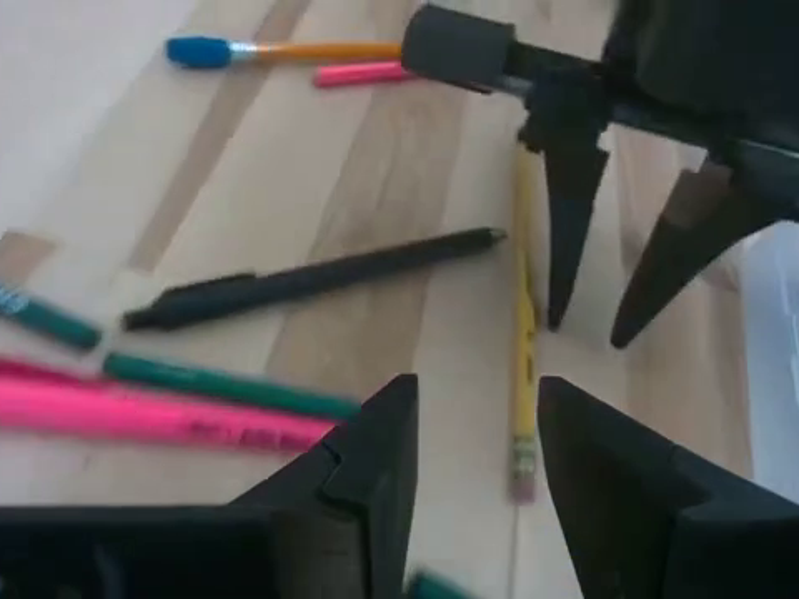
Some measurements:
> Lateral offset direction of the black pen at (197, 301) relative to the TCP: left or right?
left
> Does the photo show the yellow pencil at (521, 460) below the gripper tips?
yes
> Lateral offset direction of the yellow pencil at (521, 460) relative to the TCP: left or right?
right
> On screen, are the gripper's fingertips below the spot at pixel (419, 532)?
no
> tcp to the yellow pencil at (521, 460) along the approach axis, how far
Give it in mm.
55mm
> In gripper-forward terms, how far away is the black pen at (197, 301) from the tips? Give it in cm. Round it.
6cm
